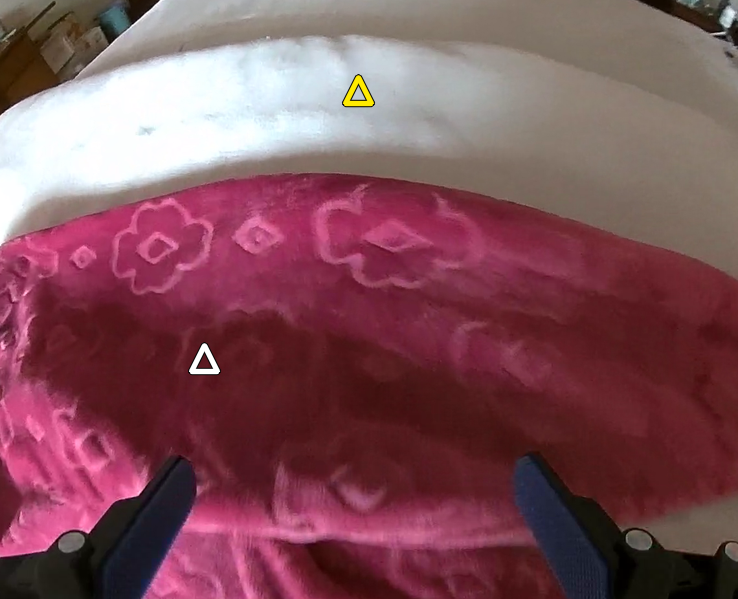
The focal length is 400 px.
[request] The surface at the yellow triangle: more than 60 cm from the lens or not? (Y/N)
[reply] N
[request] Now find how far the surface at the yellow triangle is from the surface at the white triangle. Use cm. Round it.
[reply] 24 cm
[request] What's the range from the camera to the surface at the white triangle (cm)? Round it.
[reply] 22 cm
